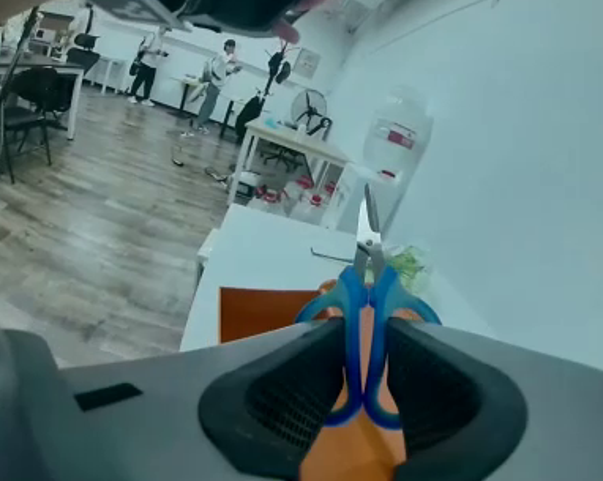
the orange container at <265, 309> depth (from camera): 33 centimetres
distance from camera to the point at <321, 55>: 401 centimetres
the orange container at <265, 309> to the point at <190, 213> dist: 178 centimetres
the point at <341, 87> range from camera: 350 centimetres
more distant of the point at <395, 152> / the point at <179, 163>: the point at <179, 163>
